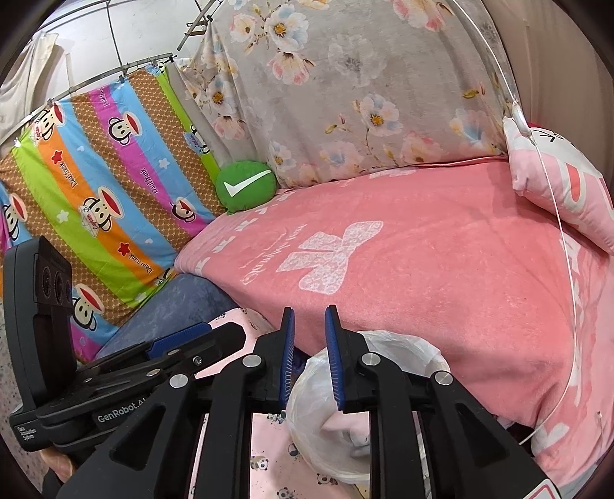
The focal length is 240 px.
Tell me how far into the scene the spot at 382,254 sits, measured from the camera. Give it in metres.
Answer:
0.499
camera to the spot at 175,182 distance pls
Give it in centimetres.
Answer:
105.6
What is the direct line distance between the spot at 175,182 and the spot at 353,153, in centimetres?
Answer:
88.7
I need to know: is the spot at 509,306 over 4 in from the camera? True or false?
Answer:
True
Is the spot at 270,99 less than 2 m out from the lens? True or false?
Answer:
True
